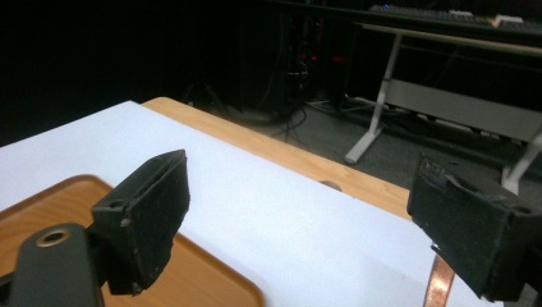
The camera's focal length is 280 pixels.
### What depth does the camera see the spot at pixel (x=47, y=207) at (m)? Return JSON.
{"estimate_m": 0.406}

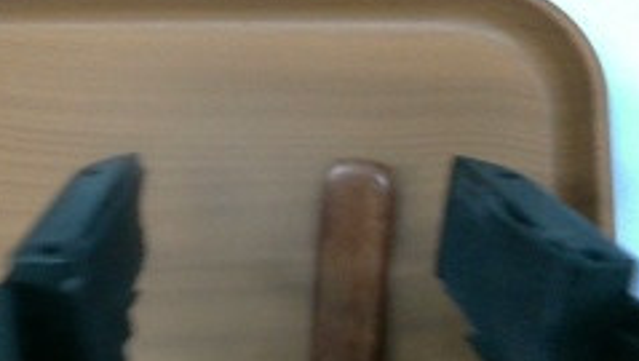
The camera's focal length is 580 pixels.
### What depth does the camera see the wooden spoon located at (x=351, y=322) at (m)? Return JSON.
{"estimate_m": 0.133}

